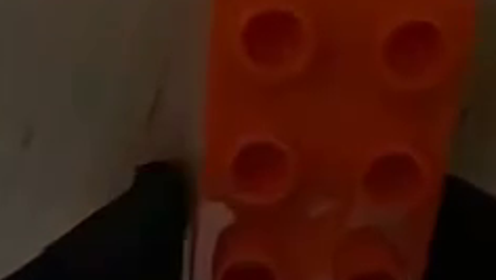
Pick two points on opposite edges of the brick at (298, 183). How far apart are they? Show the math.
True size: about 3.1 cm
Endpoints: (198, 176), (439, 193)
Size in the image = sqrt((439 - 198)^2 + (193 - 176)^2) = 242 px
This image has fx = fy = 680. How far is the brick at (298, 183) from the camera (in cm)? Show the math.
Depth = focal length * true size / size in the image = 680 * 3.1 / 242 = 8.7 cm
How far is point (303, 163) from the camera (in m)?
0.085
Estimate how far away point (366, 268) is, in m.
0.087
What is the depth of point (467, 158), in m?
0.106
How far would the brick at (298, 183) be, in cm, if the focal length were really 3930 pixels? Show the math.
Depth = focal length * true size / size in the image = 3930 * 3.1 / 242 = 50.3 cm
